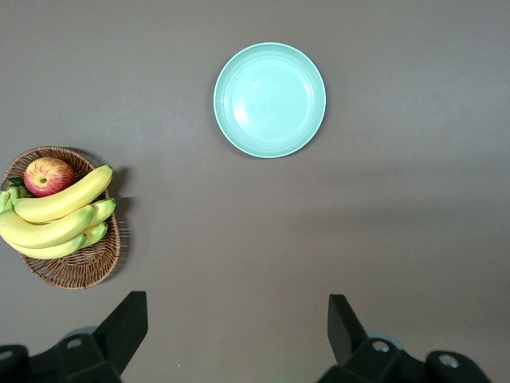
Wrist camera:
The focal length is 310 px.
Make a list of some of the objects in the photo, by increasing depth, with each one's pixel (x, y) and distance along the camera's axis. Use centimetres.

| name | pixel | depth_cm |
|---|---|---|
| yellow banana | [13, 229] | 51.3 |
| yellow banana | [58, 205] | 51.8 |
| red apple | [45, 176] | 52.8 |
| yellow banana | [54, 252] | 53.3 |
| yellow banana | [104, 208] | 54.7 |
| yellow banana | [95, 234] | 56.1 |
| turquoise plate | [269, 98] | 56.6 |
| brown wicker basket | [87, 267] | 61.8 |

